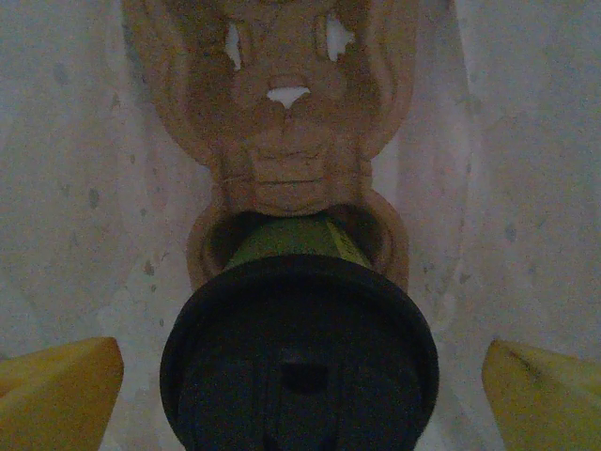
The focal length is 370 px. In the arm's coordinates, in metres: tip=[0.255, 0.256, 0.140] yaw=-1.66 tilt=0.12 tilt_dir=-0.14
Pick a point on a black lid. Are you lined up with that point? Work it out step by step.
Black lid: at (297, 351)
Going straight down, the gripper lands at: (303, 357)
Offset right in the picture ~ -0.002 m
Offset up in the picture ~ 0.003 m
Picture right, in the arm's axes = (cos(yaw), sin(yaw)) = (cos(-1.66), sin(-1.66)) = (-0.089, -0.996)
Picture up, in the arm's axes = (-sin(yaw), cos(yaw)) = (0.996, -0.089)
Move = offset right * picture right + offset up * picture up = -0.002 * (-0.089, -0.996) + 0.003 * (0.996, -0.089) = (0.003, 0.002) m
New position = tip + move = (0.255, 0.256) + (0.003, 0.002) = (0.258, 0.258) m
Distance to move = sqrt(0.003**2 + 0.002**2) = 0.004 m
Lined up (within 0.02 m)? 0.004 < 0.02, so yes
